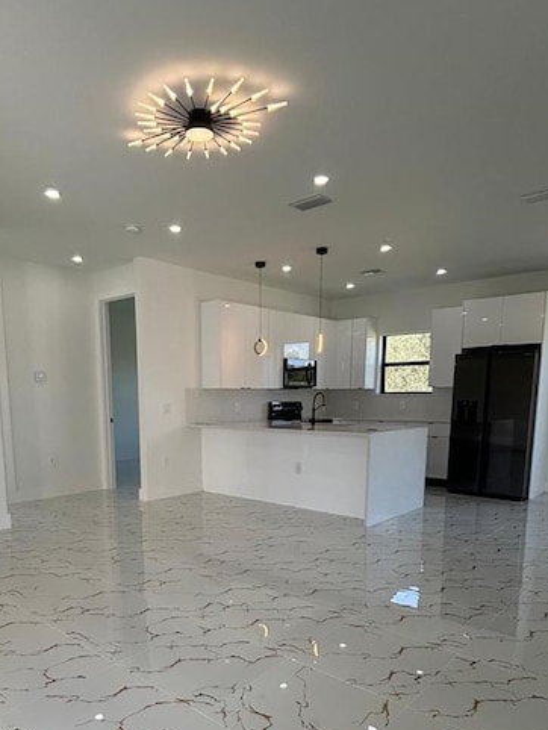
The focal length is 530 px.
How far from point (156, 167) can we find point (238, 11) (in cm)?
157

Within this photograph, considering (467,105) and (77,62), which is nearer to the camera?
(77,62)

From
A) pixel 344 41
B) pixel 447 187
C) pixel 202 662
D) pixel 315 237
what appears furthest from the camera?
pixel 315 237

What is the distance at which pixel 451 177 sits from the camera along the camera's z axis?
4285 mm

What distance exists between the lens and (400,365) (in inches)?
332

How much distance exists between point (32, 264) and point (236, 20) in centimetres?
469

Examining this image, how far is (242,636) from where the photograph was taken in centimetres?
258

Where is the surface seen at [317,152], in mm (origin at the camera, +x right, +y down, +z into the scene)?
(251, -1289, 3787)

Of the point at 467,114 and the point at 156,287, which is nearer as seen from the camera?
the point at 467,114

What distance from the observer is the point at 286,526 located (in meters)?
4.95

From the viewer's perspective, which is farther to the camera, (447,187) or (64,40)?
(447,187)

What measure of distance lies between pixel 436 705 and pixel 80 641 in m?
1.75

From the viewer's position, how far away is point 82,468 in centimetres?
665

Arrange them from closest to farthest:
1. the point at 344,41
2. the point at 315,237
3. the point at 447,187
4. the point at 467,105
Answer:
the point at 344,41, the point at 467,105, the point at 447,187, the point at 315,237

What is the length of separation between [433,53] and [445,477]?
584cm

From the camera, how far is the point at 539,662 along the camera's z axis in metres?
2.41

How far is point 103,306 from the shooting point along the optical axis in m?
6.91

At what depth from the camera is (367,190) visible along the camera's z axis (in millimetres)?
4465

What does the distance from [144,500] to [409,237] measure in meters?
3.99

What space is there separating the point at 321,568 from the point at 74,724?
2.26m

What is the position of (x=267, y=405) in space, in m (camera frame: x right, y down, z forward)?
(-0.13, 0.68, 7.99)

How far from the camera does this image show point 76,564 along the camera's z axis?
3.70 m

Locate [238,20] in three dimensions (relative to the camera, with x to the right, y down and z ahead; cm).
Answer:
(-17, -138, 256)
